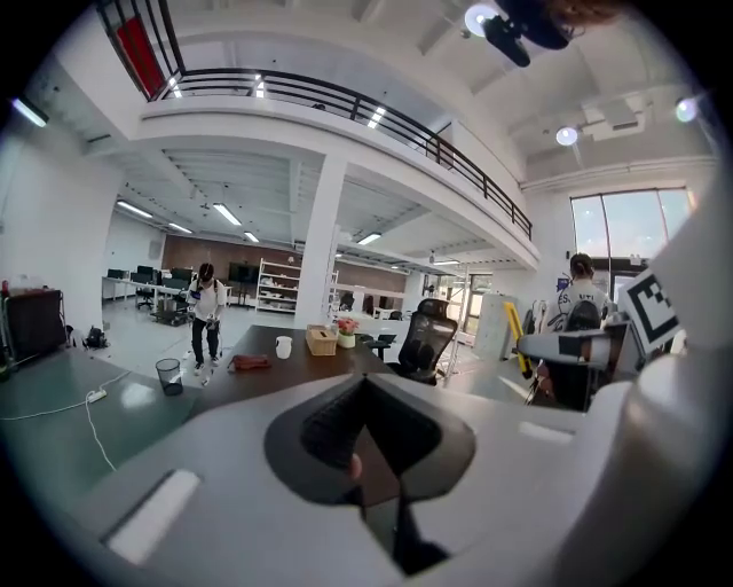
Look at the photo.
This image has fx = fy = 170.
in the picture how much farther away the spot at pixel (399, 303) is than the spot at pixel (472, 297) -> Roughly 1.21 m.
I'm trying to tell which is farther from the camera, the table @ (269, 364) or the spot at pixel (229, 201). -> The spot at pixel (229, 201).
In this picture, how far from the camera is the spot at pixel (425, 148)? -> Roughly 1.71 m.
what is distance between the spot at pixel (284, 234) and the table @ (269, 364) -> Roughly 4.37 m.
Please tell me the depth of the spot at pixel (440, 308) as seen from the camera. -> Roughly 1.30 m.
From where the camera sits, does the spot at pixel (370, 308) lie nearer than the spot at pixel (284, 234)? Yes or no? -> No.
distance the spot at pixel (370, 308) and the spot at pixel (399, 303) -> Roughly 1.04 m.
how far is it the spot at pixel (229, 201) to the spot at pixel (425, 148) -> Roughly 3.33 m.
